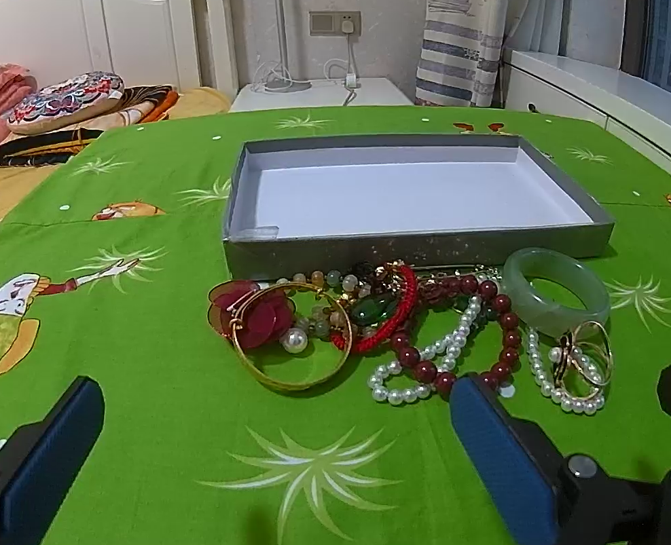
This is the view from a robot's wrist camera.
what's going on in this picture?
a gripper is reaching over a green patterned cloth where a pile of bracelets and other jewellery sits in front of a shallow grey box.
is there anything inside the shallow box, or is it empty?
it's empty.
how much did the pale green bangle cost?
can't tell from the photo.
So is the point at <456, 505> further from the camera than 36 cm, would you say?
No
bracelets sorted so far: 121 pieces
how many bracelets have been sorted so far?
121 pieces have been sorted so far.
